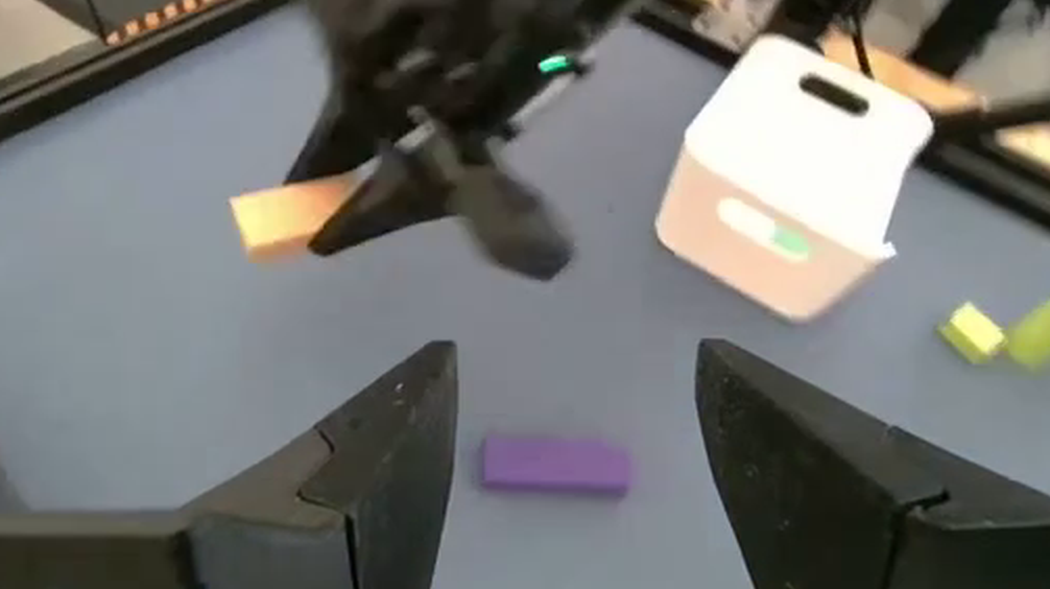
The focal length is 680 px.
what depth is the purple bar at (x=541, y=464) at
No need to be exact.
Close to 33 centimetres.
Could you estimate how far the yellow-green block at (x=969, y=331) is from the camera? No need to be exact.
Approximately 45 centimetres.
How long is the purple bar at (x=541, y=464) in actual size? No need to be exact.
I'd say 7 centimetres.
